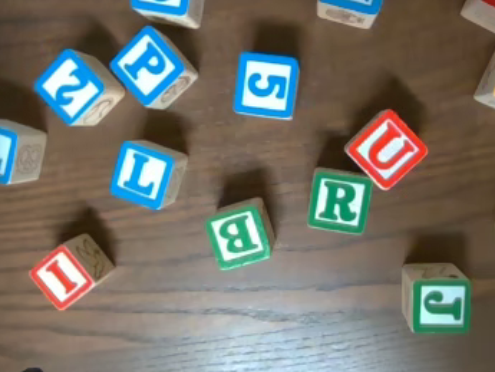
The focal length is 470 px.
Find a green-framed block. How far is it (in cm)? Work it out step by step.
Pixel: (342, 188)
Edges: (336, 231), (344, 172)
Span in pixels = √((344 - 336)² + (231 - 172)²) = 60 px
Actual span ≈ 3.1 cm
Distance from the camera = focal length · actual span / span in pixels = 470 · 3.1 / 60 = 24.3 cm
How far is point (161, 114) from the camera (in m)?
0.274
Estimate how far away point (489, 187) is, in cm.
26.3
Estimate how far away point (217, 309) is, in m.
0.294
